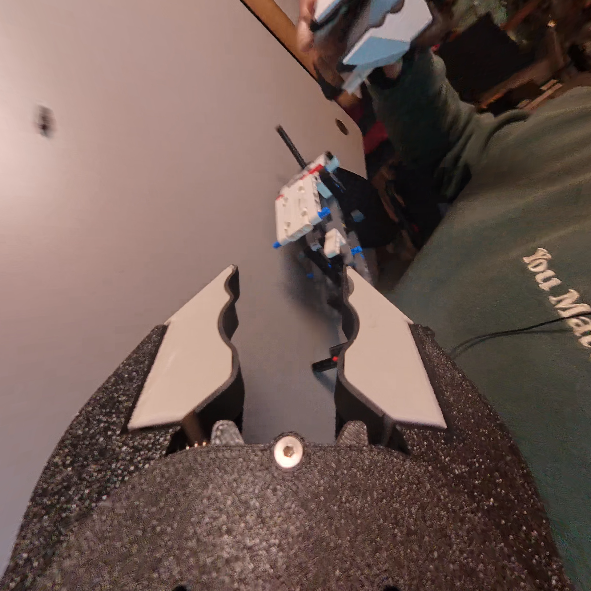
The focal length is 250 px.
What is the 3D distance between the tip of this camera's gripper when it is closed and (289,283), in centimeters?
9.4

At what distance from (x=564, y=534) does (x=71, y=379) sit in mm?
307

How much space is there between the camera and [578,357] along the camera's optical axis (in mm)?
179

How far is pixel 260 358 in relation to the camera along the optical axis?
0.645ft

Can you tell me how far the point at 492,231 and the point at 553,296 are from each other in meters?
0.086

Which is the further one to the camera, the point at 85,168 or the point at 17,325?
the point at 85,168

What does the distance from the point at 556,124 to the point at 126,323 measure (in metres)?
0.449

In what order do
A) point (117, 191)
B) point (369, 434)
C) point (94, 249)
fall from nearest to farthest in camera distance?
point (369, 434) < point (94, 249) < point (117, 191)

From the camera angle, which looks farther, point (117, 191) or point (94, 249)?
point (117, 191)

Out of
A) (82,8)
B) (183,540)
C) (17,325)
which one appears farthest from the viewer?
(82,8)

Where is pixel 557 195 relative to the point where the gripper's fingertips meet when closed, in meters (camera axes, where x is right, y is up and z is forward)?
(0.240, 0.077, 0.075)

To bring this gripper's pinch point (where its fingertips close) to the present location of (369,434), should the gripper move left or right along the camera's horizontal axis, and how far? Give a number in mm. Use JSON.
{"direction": "right", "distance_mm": 20}

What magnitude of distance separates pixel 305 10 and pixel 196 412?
0.285 metres

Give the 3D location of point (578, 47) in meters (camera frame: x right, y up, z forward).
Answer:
(4.384, 3.836, 3.841)

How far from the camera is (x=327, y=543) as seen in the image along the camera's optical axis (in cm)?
4.1

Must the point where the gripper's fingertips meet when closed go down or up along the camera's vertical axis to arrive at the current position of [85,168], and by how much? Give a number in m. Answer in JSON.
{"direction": "up", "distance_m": 0.071}

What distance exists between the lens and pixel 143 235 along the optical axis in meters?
0.175

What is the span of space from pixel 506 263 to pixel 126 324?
314 millimetres

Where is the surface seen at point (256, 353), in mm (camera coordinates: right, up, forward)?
(-31, -46, 196)

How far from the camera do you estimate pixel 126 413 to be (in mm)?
63

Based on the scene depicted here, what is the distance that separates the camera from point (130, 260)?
16.4 centimetres

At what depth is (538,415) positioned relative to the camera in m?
0.184

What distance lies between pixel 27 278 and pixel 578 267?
36.9cm

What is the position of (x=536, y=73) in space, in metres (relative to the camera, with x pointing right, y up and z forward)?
(4.038, 3.718, 4.157)

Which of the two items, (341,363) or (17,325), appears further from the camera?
(17,325)

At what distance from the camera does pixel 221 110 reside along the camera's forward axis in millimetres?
276

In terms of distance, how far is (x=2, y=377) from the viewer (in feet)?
0.369
